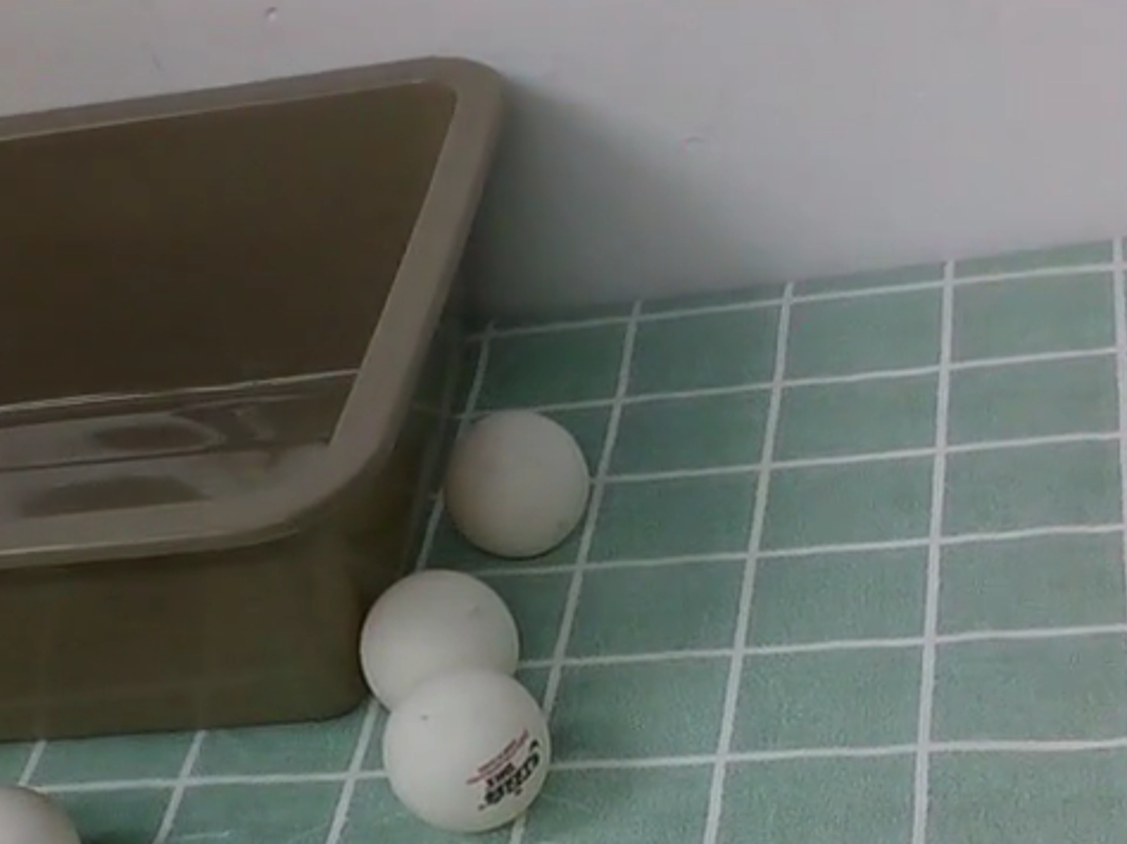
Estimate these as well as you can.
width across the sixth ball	40 millimeters
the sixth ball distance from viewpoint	586 millimeters
